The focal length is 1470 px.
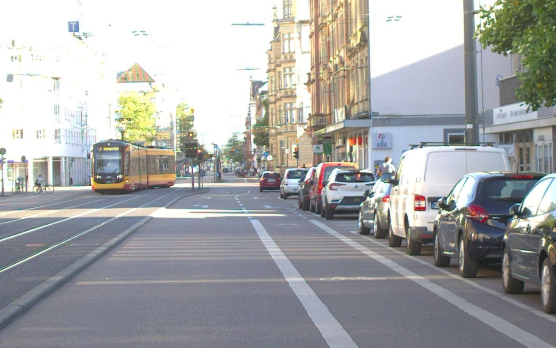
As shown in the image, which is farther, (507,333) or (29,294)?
(29,294)

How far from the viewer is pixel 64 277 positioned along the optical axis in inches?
782

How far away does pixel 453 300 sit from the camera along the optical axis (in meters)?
17.3

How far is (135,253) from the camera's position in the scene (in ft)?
86.7

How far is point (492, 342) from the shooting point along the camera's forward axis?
13226 millimetres

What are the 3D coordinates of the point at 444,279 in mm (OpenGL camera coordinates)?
(2297, -1442, -20269)

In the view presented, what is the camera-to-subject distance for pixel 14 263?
2345 centimetres

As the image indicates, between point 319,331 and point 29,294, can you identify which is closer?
point 319,331

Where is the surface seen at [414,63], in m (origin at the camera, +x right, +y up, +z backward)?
(7.03, 5.63, -75.59)

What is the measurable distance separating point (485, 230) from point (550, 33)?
12881 millimetres

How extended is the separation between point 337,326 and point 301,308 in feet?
5.99

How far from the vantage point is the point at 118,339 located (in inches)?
536

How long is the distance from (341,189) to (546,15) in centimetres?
1260

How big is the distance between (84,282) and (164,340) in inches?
260

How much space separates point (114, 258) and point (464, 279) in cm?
732

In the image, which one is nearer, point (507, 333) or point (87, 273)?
point (507, 333)

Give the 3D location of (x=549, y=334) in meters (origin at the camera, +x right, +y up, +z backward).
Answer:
(2.57, -1.50, -13.92)

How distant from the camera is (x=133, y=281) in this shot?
66.3ft

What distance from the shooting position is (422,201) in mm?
25999

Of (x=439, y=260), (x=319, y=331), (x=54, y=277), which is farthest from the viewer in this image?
(x=439, y=260)

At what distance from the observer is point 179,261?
24.3 meters

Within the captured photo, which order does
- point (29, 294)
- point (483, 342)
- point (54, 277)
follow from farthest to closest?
point (54, 277), point (29, 294), point (483, 342)

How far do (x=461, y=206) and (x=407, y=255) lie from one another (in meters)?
3.82
